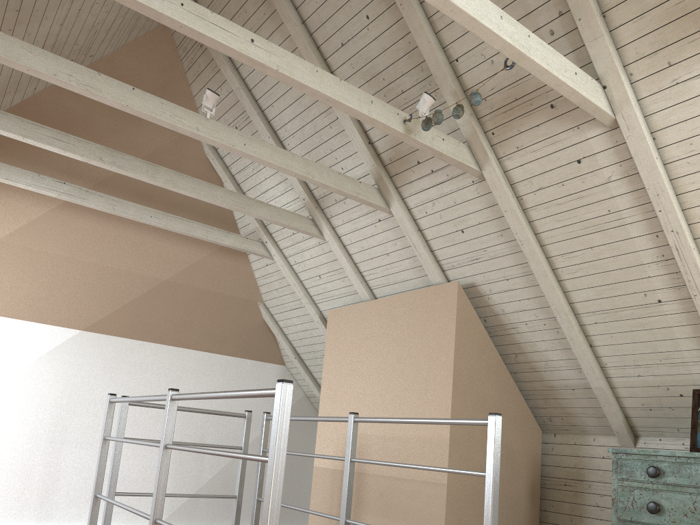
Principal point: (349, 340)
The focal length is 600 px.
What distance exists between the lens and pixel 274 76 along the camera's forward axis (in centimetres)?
202

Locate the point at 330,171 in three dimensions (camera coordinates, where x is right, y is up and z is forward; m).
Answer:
(-0.09, 0.80, 2.84)

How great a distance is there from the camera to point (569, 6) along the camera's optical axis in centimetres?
197

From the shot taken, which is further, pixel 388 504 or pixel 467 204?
pixel 388 504

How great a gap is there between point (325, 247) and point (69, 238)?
5.15ft

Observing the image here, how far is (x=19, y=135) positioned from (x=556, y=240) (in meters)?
2.36

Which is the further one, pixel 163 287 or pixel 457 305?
pixel 163 287

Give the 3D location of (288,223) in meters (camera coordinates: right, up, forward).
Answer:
(-0.34, 0.66, 3.39)

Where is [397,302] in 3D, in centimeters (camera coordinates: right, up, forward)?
(27, 21, 336)

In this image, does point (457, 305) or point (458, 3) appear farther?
point (457, 305)

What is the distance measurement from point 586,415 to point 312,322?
1958 millimetres

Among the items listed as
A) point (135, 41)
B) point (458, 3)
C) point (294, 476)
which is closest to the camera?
point (458, 3)

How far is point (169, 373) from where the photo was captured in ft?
14.3

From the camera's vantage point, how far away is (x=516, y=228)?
8.62 ft

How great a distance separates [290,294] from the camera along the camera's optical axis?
4222 millimetres

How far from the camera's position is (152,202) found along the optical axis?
379cm

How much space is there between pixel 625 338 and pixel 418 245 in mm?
1071

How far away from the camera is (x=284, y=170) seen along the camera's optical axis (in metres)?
2.71

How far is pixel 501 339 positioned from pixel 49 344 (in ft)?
9.32

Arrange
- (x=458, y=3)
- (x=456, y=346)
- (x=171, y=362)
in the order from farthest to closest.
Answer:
(x=171, y=362) → (x=456, y=346) → (x=458, y=3)

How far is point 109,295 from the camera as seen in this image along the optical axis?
13.1 feet

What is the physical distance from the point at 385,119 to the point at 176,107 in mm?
847

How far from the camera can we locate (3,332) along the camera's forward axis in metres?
3.75
